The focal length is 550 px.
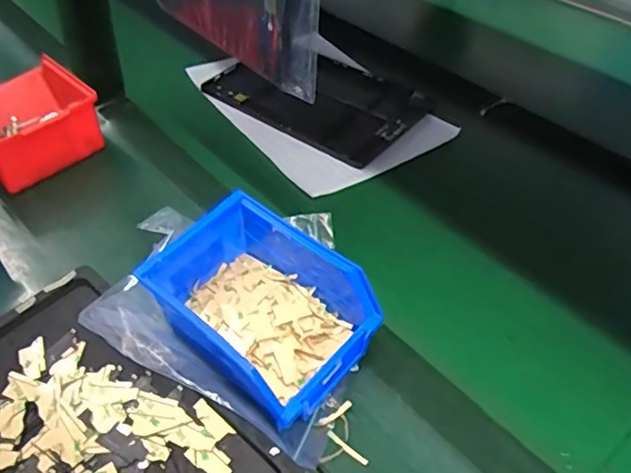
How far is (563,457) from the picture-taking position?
0.38 meters

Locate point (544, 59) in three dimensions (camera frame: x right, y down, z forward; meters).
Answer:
(0.431, -0.335, 1.103)

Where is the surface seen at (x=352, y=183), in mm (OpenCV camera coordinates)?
(36, -53, 562)

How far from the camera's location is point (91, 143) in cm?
59.5

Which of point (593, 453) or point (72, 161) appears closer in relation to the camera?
point (593, 453)

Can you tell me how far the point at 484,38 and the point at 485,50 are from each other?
0.078 ft

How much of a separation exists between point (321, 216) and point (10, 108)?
465 mm

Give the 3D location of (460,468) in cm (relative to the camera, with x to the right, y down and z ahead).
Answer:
(9.2, 14.8, 36.1)

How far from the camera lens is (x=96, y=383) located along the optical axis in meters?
0.37

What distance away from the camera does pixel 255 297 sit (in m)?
0.41

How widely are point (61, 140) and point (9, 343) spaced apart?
0.23 metres

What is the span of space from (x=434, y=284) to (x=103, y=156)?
15.35 inches

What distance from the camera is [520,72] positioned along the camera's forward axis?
111.8cm

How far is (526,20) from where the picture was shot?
1062 millimetres

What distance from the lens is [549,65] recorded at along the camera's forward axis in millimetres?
1110

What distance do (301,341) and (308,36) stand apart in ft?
0.67

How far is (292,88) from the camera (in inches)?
14.76

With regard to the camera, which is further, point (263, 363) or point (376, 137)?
point (376, 137)

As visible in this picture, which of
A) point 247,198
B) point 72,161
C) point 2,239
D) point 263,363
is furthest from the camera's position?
point 72,161

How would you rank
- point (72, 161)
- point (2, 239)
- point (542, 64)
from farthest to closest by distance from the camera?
1. point (542, 64)
2. point (72, 161)
3. point (2, 239)

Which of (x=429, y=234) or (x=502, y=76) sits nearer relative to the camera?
(x=429, y=234)

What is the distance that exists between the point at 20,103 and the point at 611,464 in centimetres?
72.3

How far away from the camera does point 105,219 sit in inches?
22.30
